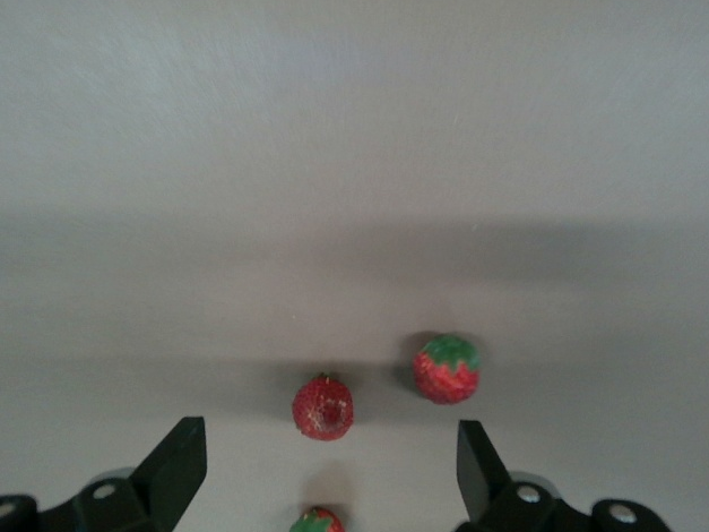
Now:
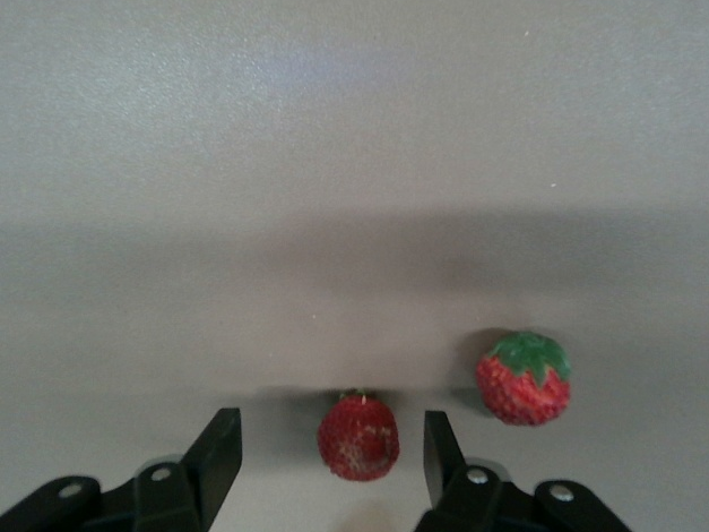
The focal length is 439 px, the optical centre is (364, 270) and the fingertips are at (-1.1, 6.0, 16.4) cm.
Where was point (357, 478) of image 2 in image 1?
[320, 437]
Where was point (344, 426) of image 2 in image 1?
[311, 399]
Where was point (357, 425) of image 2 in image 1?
[321, 398]
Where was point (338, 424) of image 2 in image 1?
[307, 398]
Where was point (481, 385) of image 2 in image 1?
[414, 372]
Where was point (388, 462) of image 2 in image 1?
[343, 426]
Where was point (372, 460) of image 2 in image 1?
[330, 422]
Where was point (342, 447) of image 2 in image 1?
[309, 413]
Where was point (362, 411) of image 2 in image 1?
[325, 388]
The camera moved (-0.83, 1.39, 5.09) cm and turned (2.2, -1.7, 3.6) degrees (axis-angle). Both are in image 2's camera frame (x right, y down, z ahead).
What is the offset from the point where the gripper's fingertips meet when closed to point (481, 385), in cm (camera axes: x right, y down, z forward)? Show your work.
Match in image 1: (414, 372)
Lens distortion: small
Corrected for the turn = (414, 372) rotated by (-2.2, 1.7, -3.6) degrees = (435, 387)
Parallax in x = 435 - 481 = -46 px
Pixels from centre = 435 - 364 = 71 px
Depth = (focal length * move right - pixels from centre * move ahead) / parallax = (439 * (-0.83) - 71 * 5.09) / (-46) = (-364.37 - 361.39) / (-46) = -725.76 / (-46) = 15.8 cm
Right of the camera = (x - centre x) * depth / focal length = (481 - 364) * 15.8 / 439 = 4.2 cm
Down from the camera = (y - centre y) * depth / focal length = (385 - 270) * 15.8 / 439 = 4.1 cm
Offset = (right, down, depth) - fingertips = (4.2, 4.1, 15.8) - (-1.1, 6.0, 16.4) = (5.3, -1.9, -0.6) cm
Would the fingertips close on that exact spot? no
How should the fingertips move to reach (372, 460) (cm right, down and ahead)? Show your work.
Match in image 1: (330, 422)
Lens distortion: small
Corrected for the turn = (330, 422) rotated by (-2.2, 1.7, -3.6) degrees = (353, 442)
Parallax in x = 353 - 372 = -19 px
Pixels from centre = 353 - 364 = -11 px
Depth = (focal length * move right - pixels from centre * move ahead) / parallax = (439 * (-0.83) - (-11) * 5.09) / (-19) = (-364.37 - (-55.99)) / (-19) = -308.38 / (-19) = 16.2 cm
Right of the camera = (x - centre x) * depth / focal length = (372 - 364) * 16.2 / 439 = 0.3 cm
Down from the camera = (y - centre y) * depth / focal length = (460 - 270) * 16.2 / 439 = 7.0 cm
Offset = (right, down, depth) - fingertips = (0.3, 7.0, 16.2) - (-1.1, 6.0, 16.4) = (1.4, 1.0, -0.2) cm
Would the fingertips close on that exact spot? maybe
